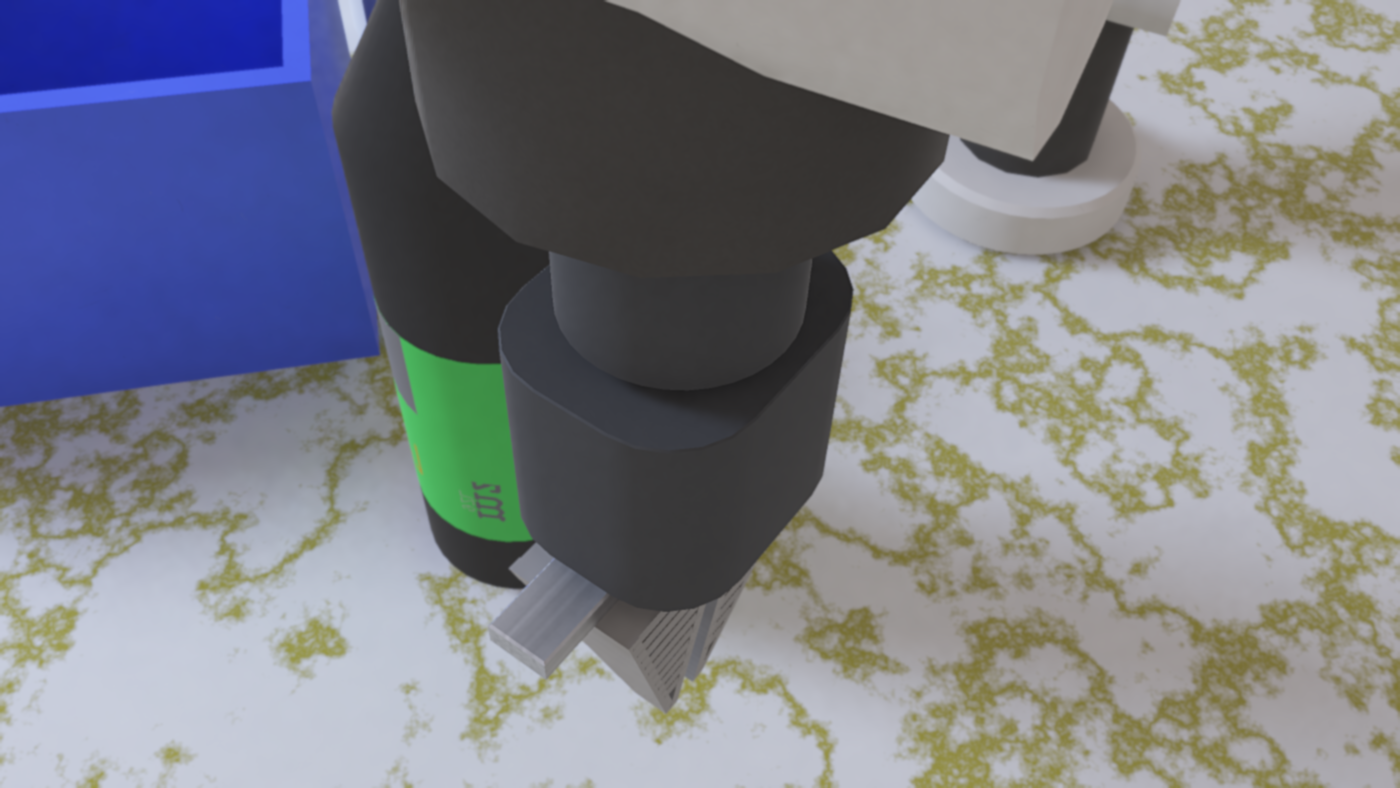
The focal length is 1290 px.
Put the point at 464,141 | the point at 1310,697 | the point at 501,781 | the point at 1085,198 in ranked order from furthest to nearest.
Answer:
1. the point at 1085,198
2. the point at 1310,697
3. the point at 501,781
4. the point at 464,141

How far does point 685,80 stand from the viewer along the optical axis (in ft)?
0.457

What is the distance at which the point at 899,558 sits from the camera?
1.911ft

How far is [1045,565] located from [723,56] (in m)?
0.485

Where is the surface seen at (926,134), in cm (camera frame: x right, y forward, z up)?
(2.9, 16.5, 3.3)

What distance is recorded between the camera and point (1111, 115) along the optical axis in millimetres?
726

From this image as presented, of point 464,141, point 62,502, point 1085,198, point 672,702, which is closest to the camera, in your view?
point 464,141

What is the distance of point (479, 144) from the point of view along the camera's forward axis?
15.8 centimetres

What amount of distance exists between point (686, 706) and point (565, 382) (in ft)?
1.159

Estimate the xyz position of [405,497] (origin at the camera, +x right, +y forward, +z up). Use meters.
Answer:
(-0.136, 0.594, -0.048)

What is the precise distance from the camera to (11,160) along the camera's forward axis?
51.2cm

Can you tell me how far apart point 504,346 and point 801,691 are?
0.362 m

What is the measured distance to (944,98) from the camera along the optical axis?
12.1cm

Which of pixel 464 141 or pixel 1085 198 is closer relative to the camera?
pixel 464 141

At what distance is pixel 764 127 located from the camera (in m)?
0.145

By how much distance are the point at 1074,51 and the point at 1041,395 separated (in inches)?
20.86

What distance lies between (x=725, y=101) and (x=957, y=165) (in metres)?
0.577

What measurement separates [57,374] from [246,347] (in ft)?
0.285

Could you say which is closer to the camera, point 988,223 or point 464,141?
point 464,141

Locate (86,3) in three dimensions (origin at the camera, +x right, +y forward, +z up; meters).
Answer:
(-0.319, 0.670, 0.203)

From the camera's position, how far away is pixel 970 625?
56.2 centimetres

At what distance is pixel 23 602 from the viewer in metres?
0.554

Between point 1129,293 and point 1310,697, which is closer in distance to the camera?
point 1310,697
